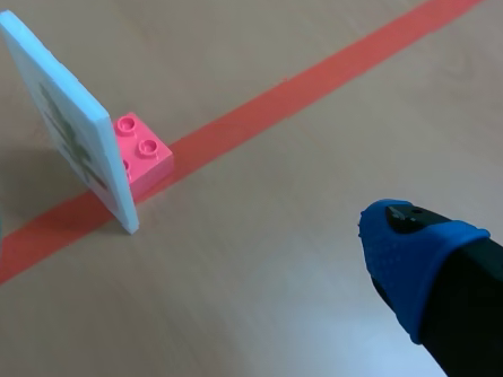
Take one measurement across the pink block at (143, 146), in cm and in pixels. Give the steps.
Physical span ≈ 3.5 cm
Endpoints: (135, 114), (154, 183)
Span in the image = √((154 - 135)² + (183 - 114)²) = 72 px
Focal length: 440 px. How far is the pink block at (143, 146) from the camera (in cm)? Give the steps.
Distance = focal length × physical span / span in the image = 440 × 3.5 / 72 = 21.4 cm
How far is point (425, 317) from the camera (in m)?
0.092
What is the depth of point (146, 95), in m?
0.247
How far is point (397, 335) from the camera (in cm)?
20.7
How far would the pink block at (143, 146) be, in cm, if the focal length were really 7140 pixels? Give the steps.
Distance = focal length × physical span / span in the image = 7140 × 3.5 / 72 = 347.1 cm
